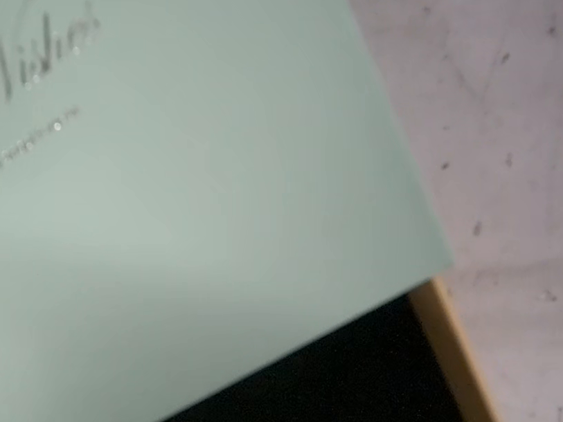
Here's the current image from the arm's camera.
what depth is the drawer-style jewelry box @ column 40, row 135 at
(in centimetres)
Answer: 6.4 cm.
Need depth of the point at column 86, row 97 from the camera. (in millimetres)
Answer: 65 mm.
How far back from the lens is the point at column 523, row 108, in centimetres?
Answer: 10.7 cm.
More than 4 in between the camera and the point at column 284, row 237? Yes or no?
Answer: No.
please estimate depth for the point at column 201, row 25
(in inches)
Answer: 2.6 in.
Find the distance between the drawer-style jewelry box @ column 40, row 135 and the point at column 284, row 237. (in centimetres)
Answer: 3.8 cm.
